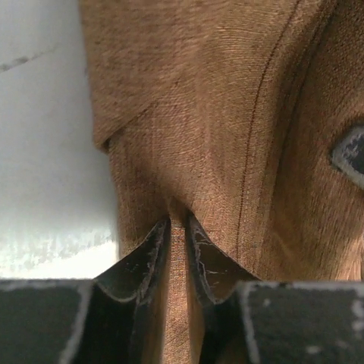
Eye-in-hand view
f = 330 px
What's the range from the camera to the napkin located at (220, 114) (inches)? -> 5.0
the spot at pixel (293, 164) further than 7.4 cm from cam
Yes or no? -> yes
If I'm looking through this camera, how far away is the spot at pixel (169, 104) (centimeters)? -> 10.8
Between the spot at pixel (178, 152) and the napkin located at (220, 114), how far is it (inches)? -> 0.9
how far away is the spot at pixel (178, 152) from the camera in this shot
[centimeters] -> 12.0
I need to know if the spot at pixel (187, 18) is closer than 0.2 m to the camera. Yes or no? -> yes
